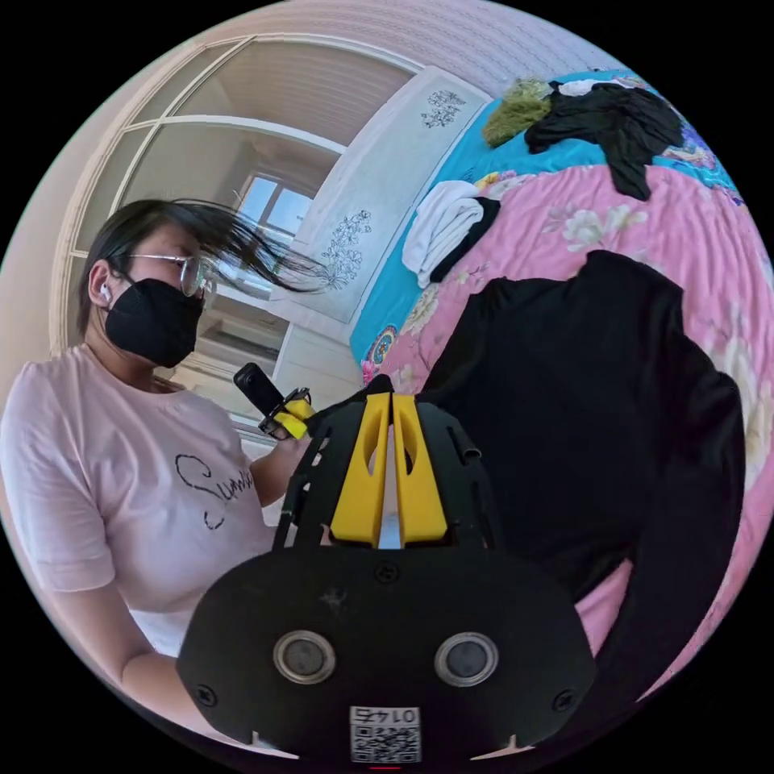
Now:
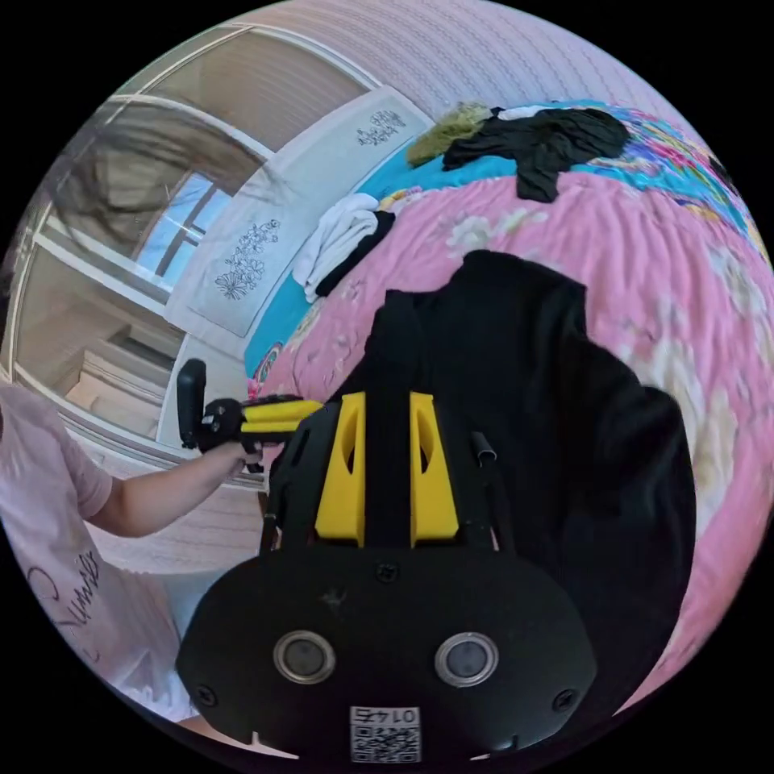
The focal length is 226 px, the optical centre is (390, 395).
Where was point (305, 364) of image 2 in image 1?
[432, 346]
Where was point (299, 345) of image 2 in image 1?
[421, 328]
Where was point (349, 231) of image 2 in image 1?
[457, 219]
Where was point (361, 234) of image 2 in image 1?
[469, 221]
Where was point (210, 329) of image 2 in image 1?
[314, 318]
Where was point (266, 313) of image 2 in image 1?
[369, 299]
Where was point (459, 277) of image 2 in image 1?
[585, 273]
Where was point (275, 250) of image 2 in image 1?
[370, 240]
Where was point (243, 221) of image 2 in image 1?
[334, 214]
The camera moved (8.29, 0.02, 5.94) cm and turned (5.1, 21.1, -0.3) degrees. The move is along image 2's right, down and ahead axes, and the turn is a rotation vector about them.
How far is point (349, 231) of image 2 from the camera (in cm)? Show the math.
Match in image 1: (457, 219)
Lens distortion: too large to triangulate
Depth by eye ≈ 43.9 cm
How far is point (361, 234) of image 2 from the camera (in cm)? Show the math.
Match in image 1: (469, 221)
Lens distortion: too large to triangulate
Depth by eye ≈ 43.5 cm
